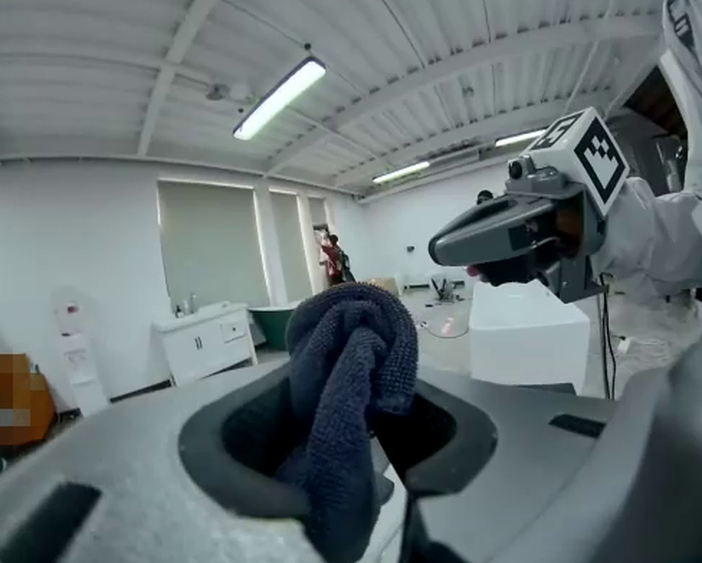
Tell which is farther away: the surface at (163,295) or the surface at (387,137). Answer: the surface at (387,137)
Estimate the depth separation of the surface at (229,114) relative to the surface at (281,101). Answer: 0.30m
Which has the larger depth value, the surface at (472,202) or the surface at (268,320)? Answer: the surface at (472,202)
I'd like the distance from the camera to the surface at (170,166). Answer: 1.99m
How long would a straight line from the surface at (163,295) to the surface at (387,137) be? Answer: 3.80m
